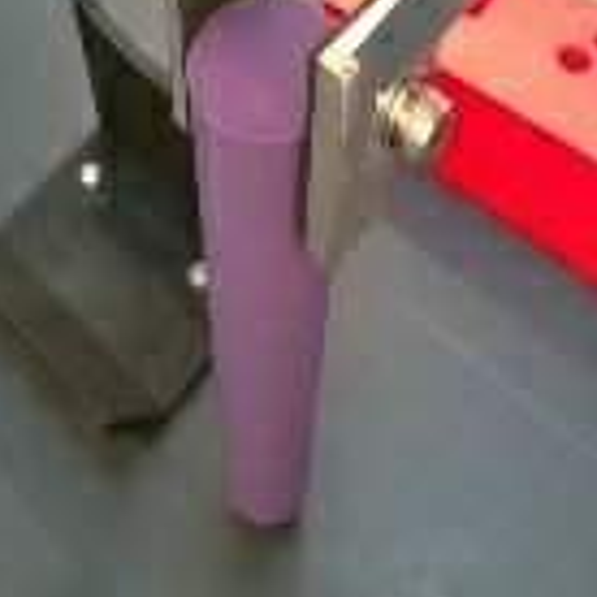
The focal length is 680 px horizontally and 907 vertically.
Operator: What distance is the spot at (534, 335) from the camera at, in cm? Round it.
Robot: 30 centimeters
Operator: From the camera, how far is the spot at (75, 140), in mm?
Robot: 355 millimeters
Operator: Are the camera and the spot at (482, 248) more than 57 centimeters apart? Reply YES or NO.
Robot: NO
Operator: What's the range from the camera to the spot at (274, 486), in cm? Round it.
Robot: 23 centimeters
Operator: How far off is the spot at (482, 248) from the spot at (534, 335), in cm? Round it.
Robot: 4 centimeters
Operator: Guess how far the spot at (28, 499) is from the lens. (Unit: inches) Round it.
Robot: 10 inches
